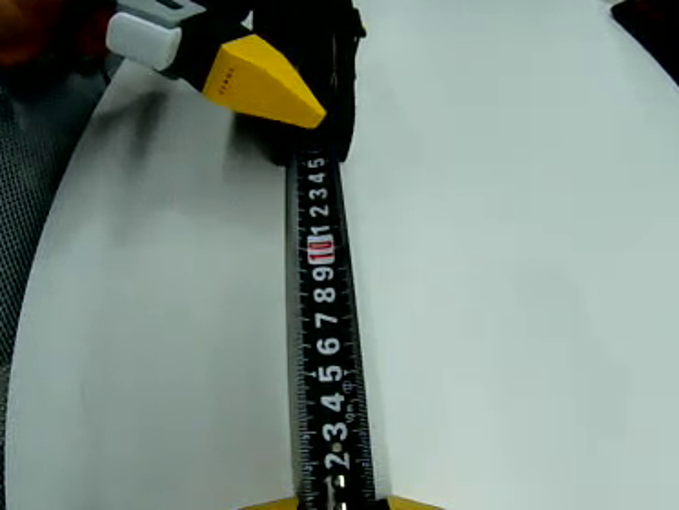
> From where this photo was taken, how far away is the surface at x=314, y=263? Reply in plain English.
That's 5.4 in.
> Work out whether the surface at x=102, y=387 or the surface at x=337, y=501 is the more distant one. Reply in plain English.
Farther: the surface at x=102, y=387
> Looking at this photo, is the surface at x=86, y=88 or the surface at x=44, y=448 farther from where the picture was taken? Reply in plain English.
I think the surface at x=86, y=88.
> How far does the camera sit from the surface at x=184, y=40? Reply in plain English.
That's 5.4 in.
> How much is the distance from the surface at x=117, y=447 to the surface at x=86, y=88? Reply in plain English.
My estimate is 11.3 in.
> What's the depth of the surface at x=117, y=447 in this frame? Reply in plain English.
4.8 in or so.
